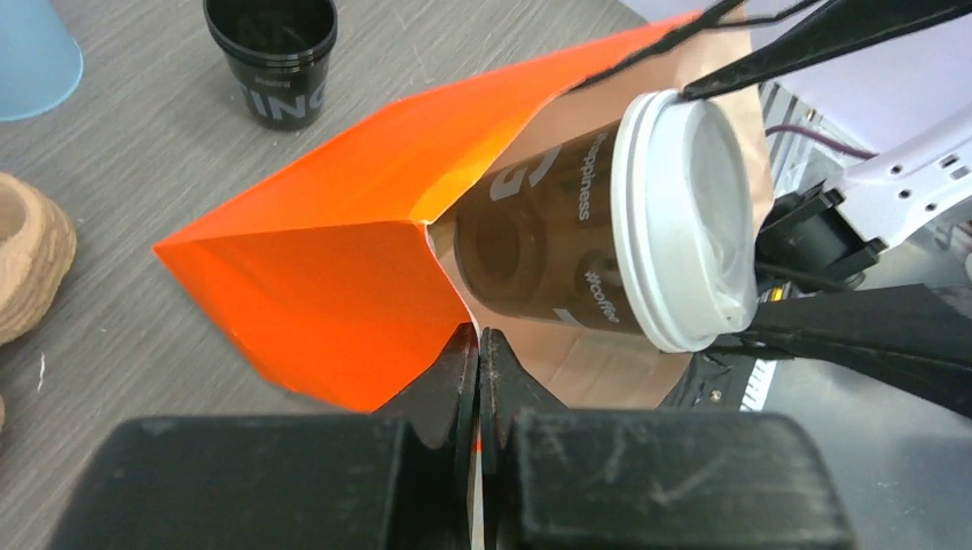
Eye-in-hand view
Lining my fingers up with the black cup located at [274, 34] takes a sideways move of 17 centimeters left.
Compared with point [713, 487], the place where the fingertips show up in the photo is higher.
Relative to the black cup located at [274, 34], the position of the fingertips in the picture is lower.
